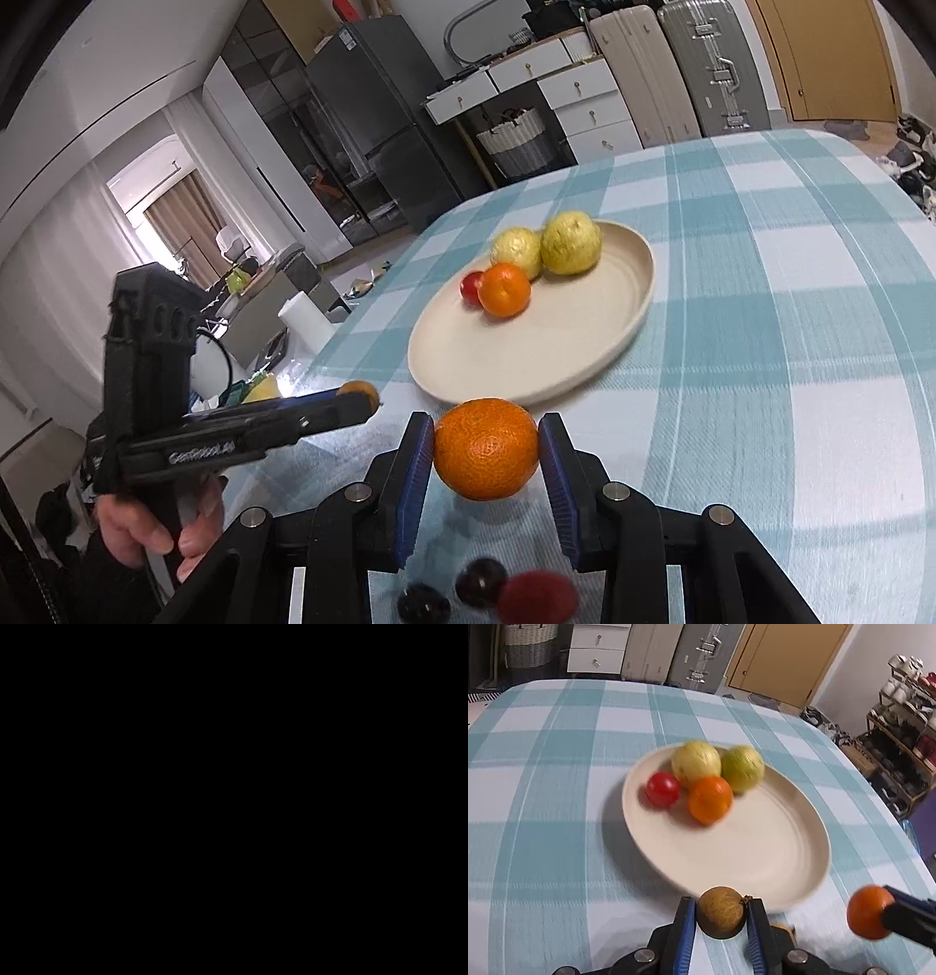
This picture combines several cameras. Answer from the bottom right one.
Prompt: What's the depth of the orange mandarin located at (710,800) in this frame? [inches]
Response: 8.7 inches.

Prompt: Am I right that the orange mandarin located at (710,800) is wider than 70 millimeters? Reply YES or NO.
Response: NO.

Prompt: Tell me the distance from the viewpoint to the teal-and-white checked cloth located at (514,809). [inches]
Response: 7.0 inches.

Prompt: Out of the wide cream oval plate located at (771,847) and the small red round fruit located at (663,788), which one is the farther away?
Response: The wide cream oval plate.

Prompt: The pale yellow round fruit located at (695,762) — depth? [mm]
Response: 234 millimeters.

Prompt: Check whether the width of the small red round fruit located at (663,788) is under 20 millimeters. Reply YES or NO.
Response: NO.

